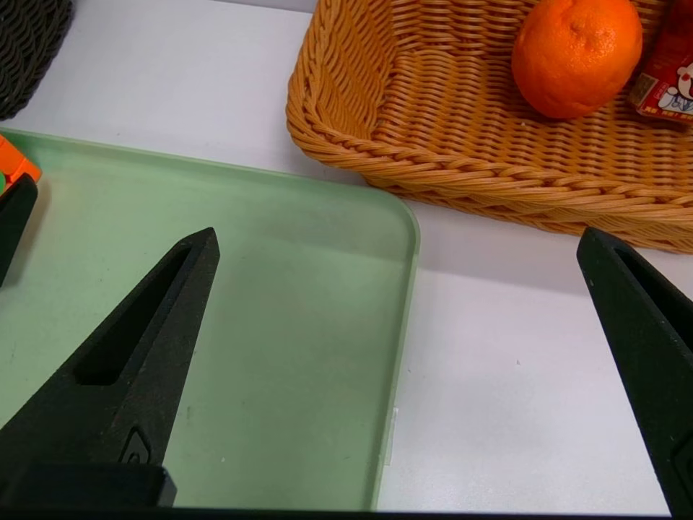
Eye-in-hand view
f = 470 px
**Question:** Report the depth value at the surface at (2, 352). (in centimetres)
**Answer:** That's 27.4 centimetres.

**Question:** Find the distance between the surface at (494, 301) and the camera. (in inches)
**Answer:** About 11.0 inches from the camera.

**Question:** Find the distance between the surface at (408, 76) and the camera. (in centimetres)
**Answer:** Approximately 33.6 centimetres.

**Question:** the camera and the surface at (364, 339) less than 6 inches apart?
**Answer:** no

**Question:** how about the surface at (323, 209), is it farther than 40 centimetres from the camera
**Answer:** no

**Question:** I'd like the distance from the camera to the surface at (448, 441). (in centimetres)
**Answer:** That's 24.8 centimetres.

